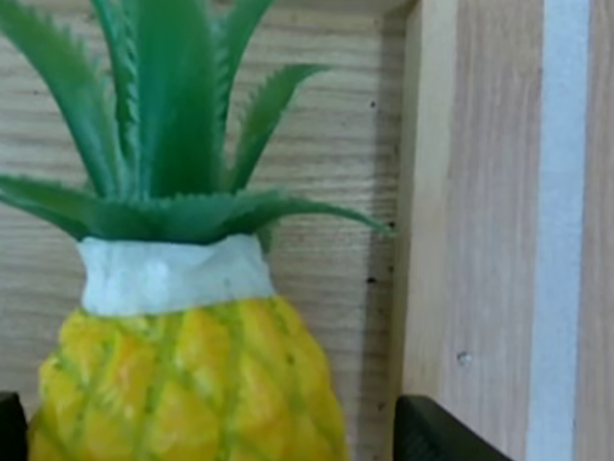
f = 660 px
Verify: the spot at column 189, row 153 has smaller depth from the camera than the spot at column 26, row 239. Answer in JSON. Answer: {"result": true}
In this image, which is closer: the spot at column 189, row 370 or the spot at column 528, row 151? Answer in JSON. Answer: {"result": "spot at column 189, row 370"}
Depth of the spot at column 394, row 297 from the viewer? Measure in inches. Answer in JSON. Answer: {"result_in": 6.0}
